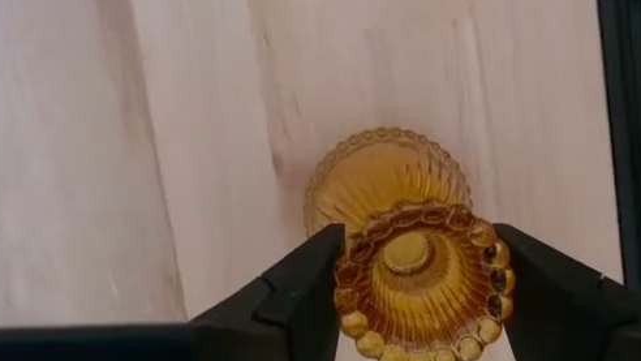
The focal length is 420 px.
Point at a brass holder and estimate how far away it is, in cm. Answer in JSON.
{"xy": [422, 271], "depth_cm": 10.3}
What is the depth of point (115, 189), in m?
0.17
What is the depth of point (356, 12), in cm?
17.9
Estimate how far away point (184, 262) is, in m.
0.18
